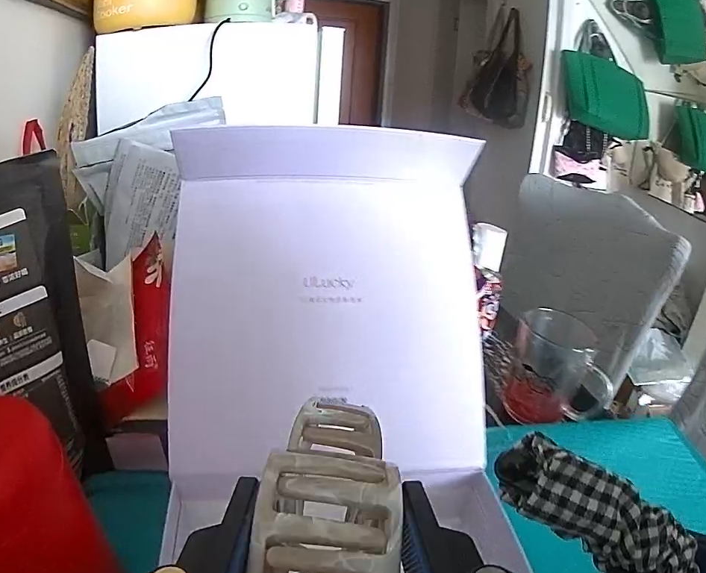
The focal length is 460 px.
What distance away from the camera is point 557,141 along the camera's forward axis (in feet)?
5.782

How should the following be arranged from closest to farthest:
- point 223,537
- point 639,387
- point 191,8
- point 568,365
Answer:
point 223,537 → point 568,365 → point 191,8 → point 639,387

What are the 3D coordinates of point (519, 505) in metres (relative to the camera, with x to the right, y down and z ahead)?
(0.046, 0.057, 0.108)

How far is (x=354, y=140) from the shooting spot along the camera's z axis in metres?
0.311

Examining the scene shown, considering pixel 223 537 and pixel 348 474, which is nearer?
pixel 223 537

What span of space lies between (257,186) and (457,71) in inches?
112.38

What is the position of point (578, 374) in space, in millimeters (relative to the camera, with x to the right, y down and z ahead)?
(223, 77, 406)

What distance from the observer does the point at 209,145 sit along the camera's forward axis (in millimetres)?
299

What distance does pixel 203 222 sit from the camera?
318 mm

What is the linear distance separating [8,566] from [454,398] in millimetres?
291

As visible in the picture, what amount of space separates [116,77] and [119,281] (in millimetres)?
640

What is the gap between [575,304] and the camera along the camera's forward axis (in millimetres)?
790

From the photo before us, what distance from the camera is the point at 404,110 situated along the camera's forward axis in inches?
130.96

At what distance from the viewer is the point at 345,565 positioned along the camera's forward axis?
0.081 m

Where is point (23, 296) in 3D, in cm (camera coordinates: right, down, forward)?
(-20.6, -0.3, 23.6)

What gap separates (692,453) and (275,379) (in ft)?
1.459

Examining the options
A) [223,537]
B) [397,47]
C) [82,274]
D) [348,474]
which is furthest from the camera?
[397,47]

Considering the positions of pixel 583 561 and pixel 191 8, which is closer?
pixel 583 561

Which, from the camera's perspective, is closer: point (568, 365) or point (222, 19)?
point (568, 365)

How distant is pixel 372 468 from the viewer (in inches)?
4.18

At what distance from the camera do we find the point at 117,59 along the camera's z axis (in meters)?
0.740

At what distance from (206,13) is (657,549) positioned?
1051mm

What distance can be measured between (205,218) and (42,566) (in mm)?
250
